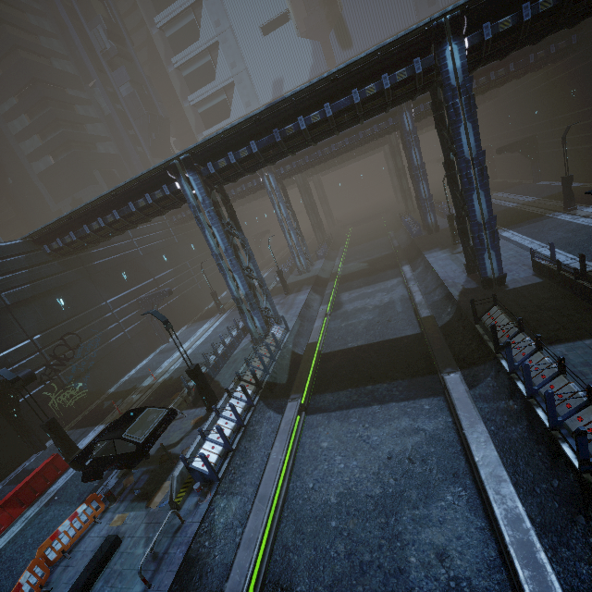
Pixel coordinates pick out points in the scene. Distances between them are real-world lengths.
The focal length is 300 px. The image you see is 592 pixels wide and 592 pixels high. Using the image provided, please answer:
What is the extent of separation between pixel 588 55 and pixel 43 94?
59741 millimetres

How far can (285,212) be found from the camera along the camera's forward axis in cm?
3105

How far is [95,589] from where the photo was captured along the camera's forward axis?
27.3 ft

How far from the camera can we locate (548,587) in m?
5.49

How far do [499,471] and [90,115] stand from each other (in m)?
63.7

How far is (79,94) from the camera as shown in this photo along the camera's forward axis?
151ft

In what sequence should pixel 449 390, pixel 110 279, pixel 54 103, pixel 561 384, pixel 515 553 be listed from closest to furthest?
pixel 515 553 < pixel 561 384 < pixel 449 390 < pixel 110 279 < pixel 54 103

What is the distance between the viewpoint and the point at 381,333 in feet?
57.5

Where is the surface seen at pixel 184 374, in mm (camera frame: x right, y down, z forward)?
(-7519, 5273, 19969)

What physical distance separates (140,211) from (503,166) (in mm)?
45867

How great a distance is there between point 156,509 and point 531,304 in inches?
660

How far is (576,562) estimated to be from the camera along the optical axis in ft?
19.7

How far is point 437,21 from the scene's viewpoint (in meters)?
11.9

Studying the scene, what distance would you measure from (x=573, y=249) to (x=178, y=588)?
22.3 meters

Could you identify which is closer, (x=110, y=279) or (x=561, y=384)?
(x=561, y=384)

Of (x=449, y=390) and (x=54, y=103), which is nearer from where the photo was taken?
(x=449, y=390)

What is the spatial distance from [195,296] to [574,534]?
34301 millimetres

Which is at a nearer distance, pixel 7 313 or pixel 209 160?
pixel 209 160

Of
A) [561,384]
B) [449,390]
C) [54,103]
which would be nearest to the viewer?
[561,384]

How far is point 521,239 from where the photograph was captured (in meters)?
19.8

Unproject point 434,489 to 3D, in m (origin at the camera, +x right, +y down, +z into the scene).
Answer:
(3.97, 5.56, 8.49)

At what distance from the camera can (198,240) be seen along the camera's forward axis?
38719mm

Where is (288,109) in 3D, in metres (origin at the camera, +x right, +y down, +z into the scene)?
(-0.37, -8.81, 13.98)
